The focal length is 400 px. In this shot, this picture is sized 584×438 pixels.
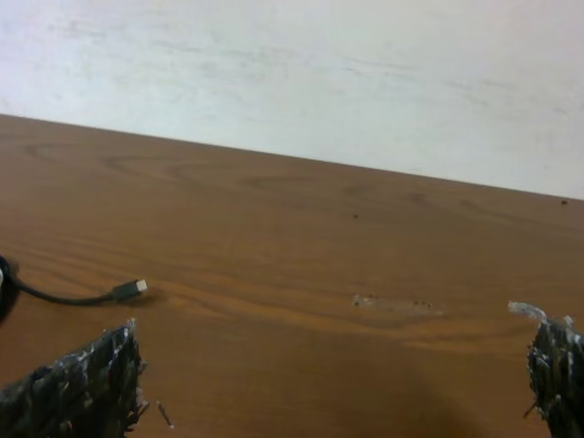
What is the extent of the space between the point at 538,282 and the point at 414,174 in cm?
26.0

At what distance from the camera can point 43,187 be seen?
0.47 m

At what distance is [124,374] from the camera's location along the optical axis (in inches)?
3.73

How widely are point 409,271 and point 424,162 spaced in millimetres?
260

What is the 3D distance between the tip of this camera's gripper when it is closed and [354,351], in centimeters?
22.6

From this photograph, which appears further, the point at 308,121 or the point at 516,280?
the point at 308,121

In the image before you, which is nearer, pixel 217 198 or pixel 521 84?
pixel 217 198

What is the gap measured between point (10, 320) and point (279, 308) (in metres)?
0.20

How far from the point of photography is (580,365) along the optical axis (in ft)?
0.23

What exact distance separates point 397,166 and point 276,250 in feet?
0.95

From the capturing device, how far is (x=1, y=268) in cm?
34.1

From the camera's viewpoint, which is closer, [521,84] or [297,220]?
[297,220]

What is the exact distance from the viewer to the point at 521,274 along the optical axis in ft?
1.33

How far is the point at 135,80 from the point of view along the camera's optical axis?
596 mm

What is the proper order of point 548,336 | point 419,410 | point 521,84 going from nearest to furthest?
1. point 548,336
2. point 419,410
3. point 521,84

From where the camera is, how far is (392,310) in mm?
346

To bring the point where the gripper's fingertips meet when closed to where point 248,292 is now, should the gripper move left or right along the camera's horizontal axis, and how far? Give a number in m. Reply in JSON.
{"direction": "left", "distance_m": 0.045}

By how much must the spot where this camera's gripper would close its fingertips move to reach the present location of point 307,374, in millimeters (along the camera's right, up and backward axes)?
(3, -77, -190)

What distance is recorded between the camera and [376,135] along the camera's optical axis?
0.59 metres

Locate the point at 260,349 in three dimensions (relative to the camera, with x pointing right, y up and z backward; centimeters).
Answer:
(-2.3, -9.9, -30.2)

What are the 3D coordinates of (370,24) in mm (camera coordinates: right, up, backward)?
(106, 259, -516)

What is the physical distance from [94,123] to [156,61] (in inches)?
5.98

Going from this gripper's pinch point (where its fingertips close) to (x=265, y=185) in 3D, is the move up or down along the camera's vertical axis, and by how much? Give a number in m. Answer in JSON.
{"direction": "up", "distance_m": 0.079}

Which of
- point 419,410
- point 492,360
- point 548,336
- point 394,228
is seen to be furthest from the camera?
point 394,228

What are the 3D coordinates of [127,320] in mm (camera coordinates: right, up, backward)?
(-126, -79, -317)

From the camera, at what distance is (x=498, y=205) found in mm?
542

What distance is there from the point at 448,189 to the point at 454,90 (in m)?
0.14
